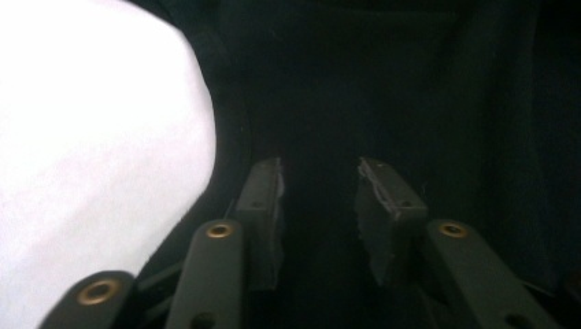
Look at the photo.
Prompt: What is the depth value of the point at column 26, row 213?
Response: 11 centimeters

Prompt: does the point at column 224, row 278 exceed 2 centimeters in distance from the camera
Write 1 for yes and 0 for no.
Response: 1

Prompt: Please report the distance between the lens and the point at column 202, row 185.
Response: 12 centimeters

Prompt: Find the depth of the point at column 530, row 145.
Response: 14 centimeters

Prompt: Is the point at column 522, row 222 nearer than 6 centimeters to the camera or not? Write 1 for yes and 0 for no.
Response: 0

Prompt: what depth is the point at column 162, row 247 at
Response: 11 centimeters

